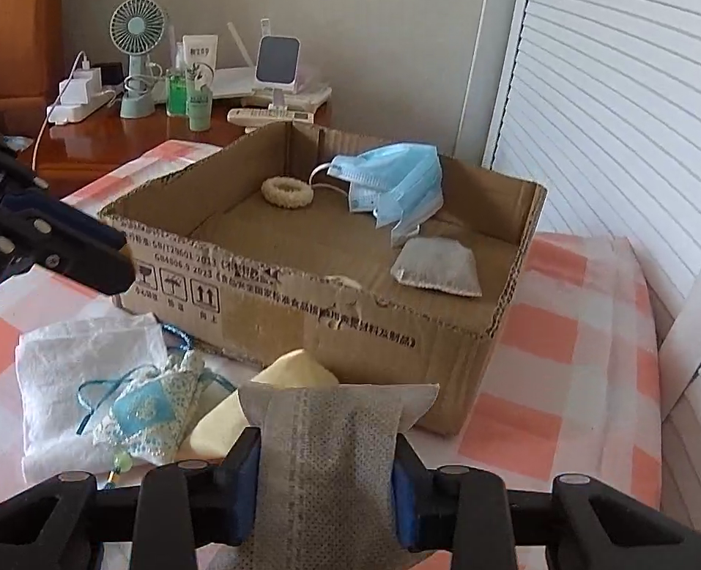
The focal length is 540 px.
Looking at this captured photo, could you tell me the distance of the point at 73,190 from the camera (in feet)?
2.34

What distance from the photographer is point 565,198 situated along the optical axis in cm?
72.3

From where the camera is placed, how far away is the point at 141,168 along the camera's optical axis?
55.6cm

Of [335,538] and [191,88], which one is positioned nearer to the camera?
[335,538]

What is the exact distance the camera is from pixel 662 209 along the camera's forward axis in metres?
0.49

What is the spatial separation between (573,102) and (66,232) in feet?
2.37

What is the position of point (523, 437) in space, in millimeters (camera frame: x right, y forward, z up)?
(104, 306, -90)

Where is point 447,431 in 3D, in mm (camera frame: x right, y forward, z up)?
(55, 296, -82)

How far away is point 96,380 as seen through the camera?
0.29m

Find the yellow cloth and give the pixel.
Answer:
[300,376]

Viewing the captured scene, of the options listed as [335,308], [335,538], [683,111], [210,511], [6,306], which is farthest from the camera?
[683,111]

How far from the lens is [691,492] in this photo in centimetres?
34.1

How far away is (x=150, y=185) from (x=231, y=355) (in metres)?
0.14

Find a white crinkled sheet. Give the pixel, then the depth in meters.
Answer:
(73, 379), 0.290 meters

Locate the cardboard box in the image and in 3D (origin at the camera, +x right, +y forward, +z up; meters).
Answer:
(322, 313), at (-0.015, 0.289, -0.015)

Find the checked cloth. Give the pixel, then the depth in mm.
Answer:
(535, 328), 395 mm

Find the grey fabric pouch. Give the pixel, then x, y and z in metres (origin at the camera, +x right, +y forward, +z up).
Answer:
(326, 475), at (-0.006, 0.124, -0.045)

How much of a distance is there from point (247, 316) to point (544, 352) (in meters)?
0.21

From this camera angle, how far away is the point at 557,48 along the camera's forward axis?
0.76m

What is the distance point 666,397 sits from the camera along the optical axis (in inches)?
15.45

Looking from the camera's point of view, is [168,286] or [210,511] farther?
[168,286]

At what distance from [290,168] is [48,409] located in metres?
0.34
